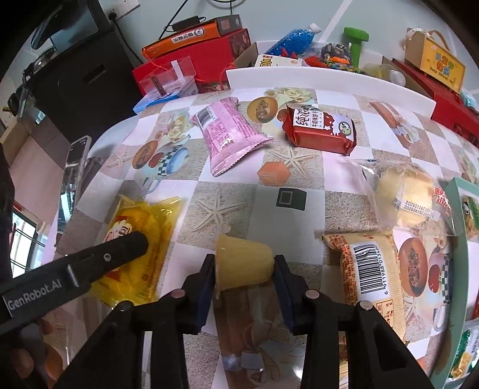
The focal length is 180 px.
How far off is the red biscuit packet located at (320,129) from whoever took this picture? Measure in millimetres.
153

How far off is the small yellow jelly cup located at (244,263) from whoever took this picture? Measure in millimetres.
98

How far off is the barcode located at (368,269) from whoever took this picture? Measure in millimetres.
85

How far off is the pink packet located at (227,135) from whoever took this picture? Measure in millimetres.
158

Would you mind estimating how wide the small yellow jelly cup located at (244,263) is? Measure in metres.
0.034

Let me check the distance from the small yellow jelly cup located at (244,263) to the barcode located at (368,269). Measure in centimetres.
7.4

